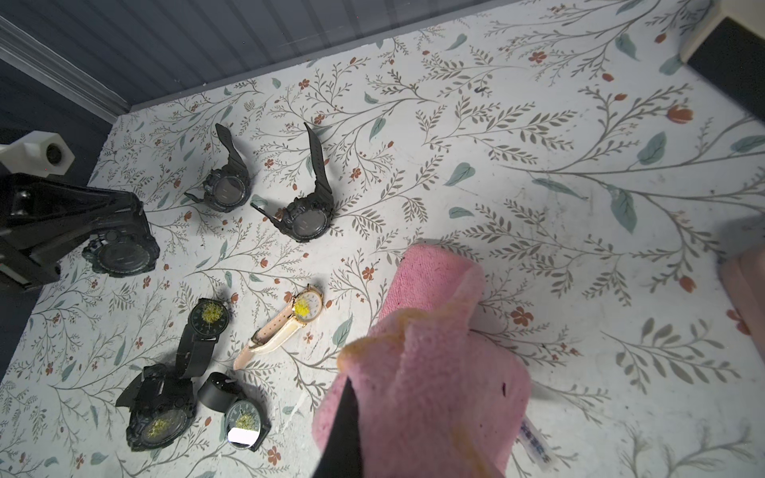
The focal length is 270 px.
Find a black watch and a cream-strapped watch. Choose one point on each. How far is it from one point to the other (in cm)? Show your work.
Black watch: at (221, 395), depth ≈ 26.5 cm
Cream-strapped watch: at (304, 307), depth ≈ 26.8 cm
Gap in the image plane ≈ 11.4 cm
Depth gap = 26.8 - 26.5 = 0.3 cm
Distance = √(gap in the image plane² + depth gap²) = √(11.4² + 0.3²) = 11.4 cm
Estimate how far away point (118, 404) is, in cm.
30.9
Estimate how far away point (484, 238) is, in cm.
24.6
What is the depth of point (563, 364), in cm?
19.9
